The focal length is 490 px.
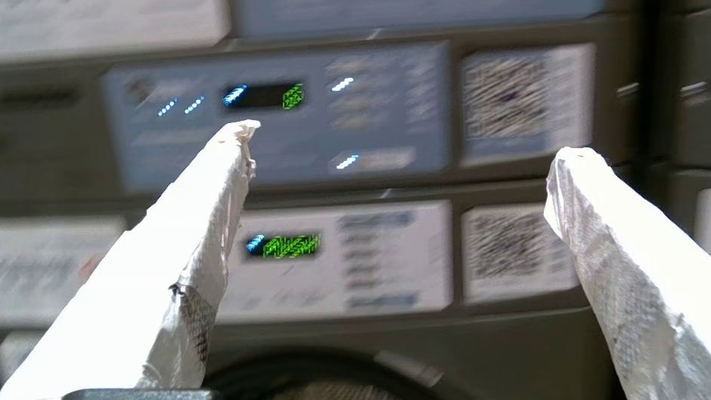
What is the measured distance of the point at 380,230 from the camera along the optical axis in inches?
19.02

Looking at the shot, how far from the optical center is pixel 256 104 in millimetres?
449

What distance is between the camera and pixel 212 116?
0.454m

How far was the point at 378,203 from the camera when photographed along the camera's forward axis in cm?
47.4
